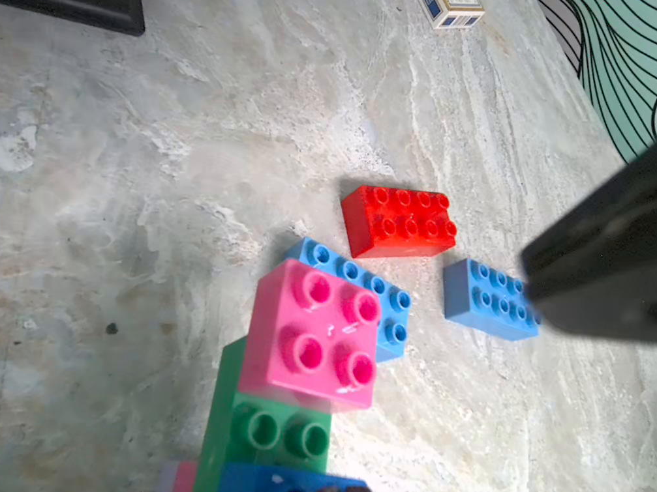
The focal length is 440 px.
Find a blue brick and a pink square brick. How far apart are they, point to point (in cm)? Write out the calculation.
Blue brick: pixel (484, 298), depth ≈ 24.9 cm
Pink square brick: pixel (310, 360), depth ≈ 10.4 cm
Gap in the image plane ≈ 8.9 cm
Depth gap = 24.9 - 10.4 = 14.5 cm
Distance = sqrt(gap in the image plane^2 + depth gap^2) = sqrt(8.9^2 + 14.5^2) = 17.0 cm
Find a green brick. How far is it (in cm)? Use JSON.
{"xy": [262, 431], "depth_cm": 10.5}
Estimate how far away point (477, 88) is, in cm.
35.8
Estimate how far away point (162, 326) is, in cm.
16.7
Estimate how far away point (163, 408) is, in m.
0.159
